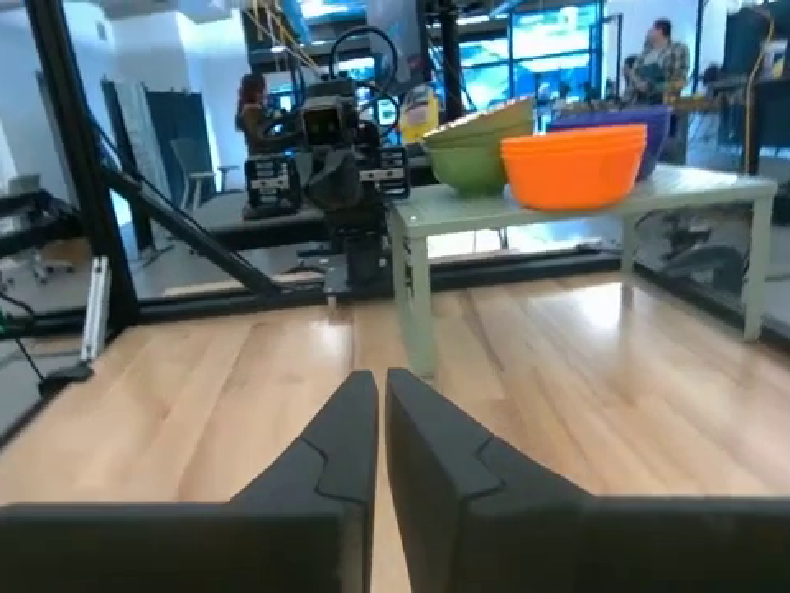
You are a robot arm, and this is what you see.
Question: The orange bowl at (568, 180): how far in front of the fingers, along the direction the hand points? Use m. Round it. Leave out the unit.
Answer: 0.37

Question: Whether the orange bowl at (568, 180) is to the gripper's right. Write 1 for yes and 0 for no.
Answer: 1

